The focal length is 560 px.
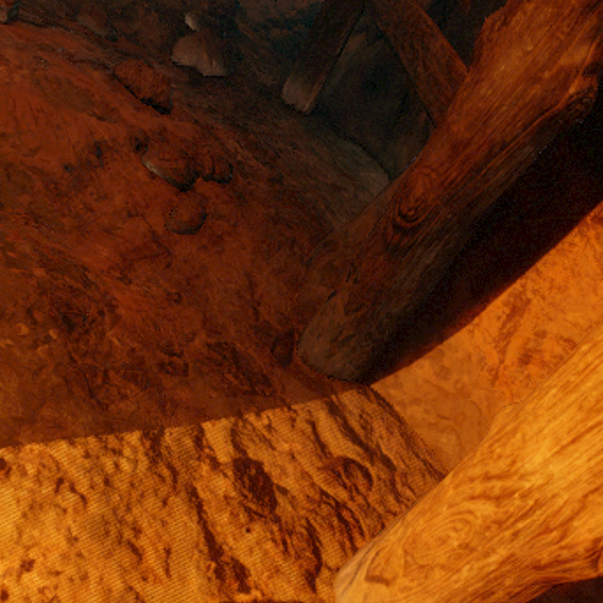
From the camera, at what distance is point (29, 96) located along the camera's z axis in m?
2.49

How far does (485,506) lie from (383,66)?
385 cm

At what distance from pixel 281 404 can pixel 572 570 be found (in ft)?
4.00

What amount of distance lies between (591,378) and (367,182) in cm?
313

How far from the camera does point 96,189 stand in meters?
2.47

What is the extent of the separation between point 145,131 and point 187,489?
1.79 meters

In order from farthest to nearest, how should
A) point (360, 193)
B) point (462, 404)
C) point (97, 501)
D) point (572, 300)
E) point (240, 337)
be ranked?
point (360, 193)
point (240, 337)
point (462, 404)
point (572, 300)
point (97, 501)

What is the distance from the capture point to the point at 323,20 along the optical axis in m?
4.04

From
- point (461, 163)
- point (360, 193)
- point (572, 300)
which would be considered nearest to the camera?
point (461, 163)

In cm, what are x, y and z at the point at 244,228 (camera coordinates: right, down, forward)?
(-26, -32, 278)

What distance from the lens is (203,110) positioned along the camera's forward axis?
3.51 m

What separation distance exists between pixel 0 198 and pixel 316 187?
5.72 ft

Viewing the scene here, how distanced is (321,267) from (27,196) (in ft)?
3.87

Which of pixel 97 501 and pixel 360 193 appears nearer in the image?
pixel 97 501

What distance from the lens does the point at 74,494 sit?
140cm

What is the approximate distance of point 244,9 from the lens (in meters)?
5.59

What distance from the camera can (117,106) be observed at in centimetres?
280

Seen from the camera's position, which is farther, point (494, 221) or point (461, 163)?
point (494, 221)

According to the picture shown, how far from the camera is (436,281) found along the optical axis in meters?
2.11

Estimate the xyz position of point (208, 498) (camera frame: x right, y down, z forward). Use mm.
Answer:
(-271, 588, 1628)

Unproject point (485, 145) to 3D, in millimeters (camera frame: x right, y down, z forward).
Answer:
(558, -452, 1737)

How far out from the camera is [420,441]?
217 cm
